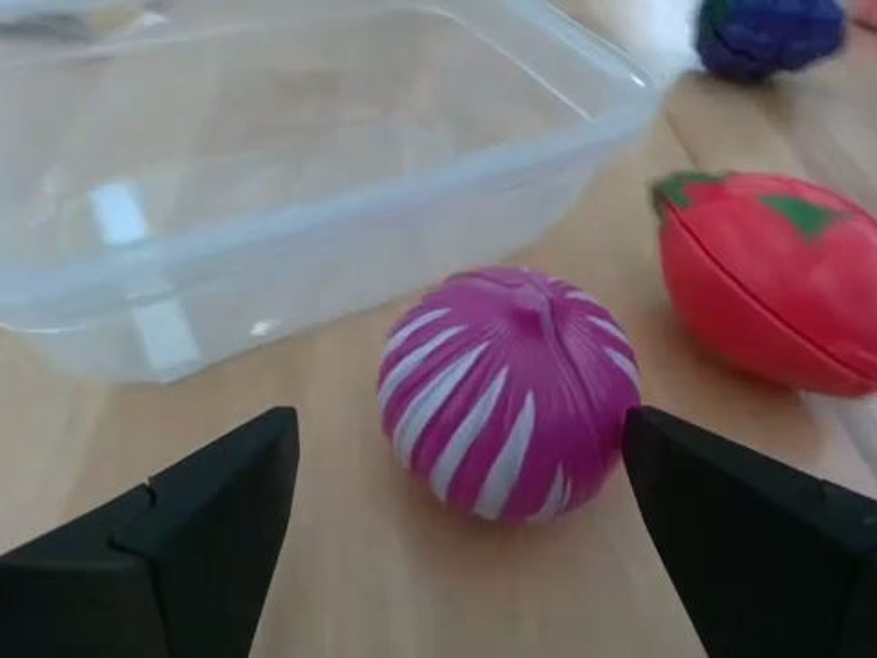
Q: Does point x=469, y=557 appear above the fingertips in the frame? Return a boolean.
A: False.
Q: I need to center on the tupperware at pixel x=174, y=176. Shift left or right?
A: Hmm, left.
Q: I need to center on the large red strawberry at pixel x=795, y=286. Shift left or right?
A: Hmm, right.
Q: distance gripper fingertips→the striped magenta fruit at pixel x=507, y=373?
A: I'd put it at 0.014 m.
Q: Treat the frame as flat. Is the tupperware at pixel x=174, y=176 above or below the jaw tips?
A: In the frame, the tupperware at pixel x=174, y=176 is above the jaw tips.
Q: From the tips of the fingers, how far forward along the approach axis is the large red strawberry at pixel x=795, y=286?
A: Roughly 0.031 m.
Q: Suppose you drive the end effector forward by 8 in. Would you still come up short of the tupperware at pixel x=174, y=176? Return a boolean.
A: false
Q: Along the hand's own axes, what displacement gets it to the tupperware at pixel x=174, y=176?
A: The gripper should go 0.091 m left, 0.038 m up and 0.109 m forward.
